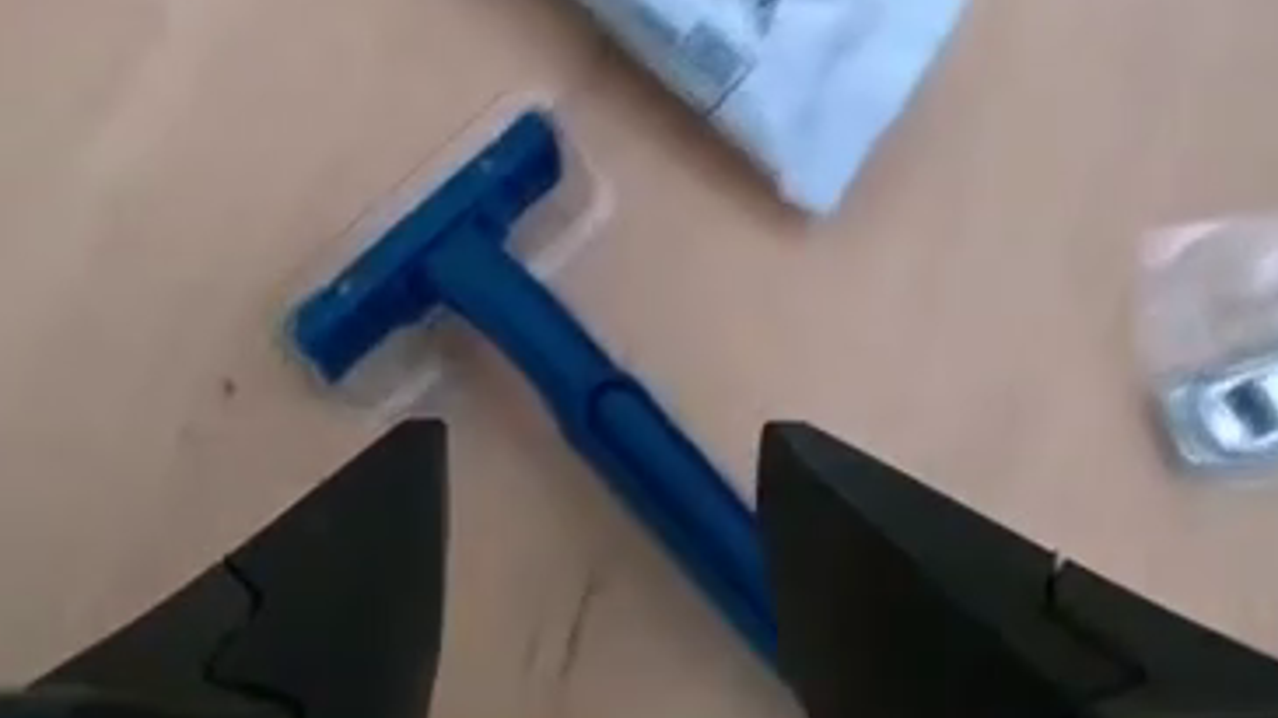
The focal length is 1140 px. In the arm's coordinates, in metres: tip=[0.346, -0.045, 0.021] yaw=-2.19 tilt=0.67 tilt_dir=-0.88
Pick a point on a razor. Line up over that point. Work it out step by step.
Razor: pixel (551, 330)
Going straight down, the gripper lands at: (542, 512)
Gap right in the image ≈ -0.003 m
Gap up in the image ≈ 0.019 m
Image right, in the arm's axes = (cos(yaw), sin(yaw)) = (cos(-2.19), sin(-2.19)) = (-0.580, -0.814)
Image up, in the arm's axes = (-sin(yaw), cos(yaw)) = (0.814, -0.580)
Move = gap right * image right + gap up * image up = -0.003 * (-0.580, -0.814) + 0.019 * (0.814, -0.580) = (0.017, -0.009) m
New position = tip + move = (0.346, -0.045) + (0.017, -0.009) = (0.363, -0.054) m
Distance to move = sqrt(0.017^2 + (-0.009)^2) = 0.019 m
Lined up already (within 0.02 m)? 0.019 < 0.02, so yes
